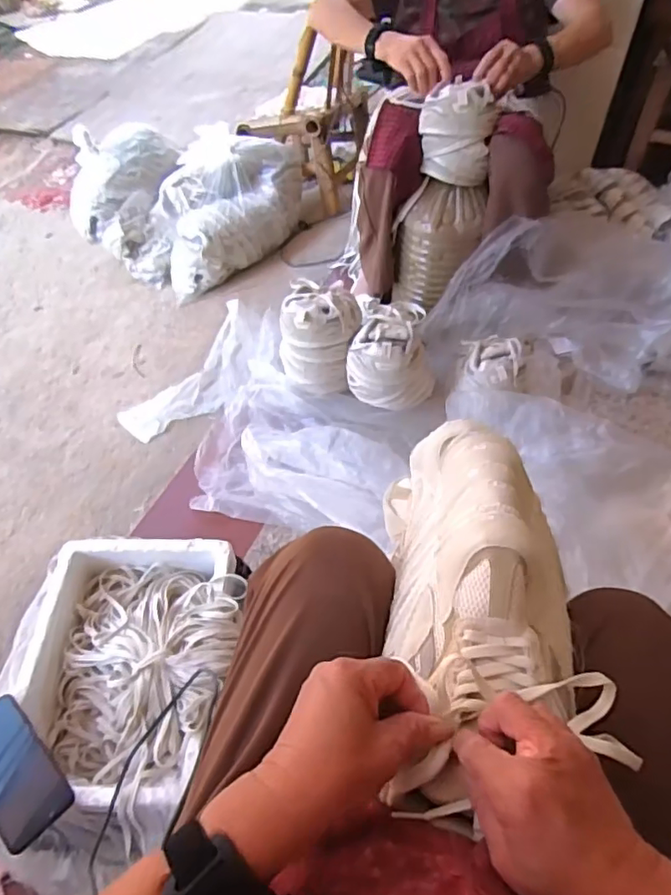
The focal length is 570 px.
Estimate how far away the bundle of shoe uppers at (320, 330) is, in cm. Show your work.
Opposite edges: (316, 283), (316, 395)
Physical size ≈ 22.1 cm
Size in pixels = 395 − 283 = 112 px
Distance from the camera = focal length × physical size / size in pixels = 570 × 22.1 / 112 = 112.5 cm
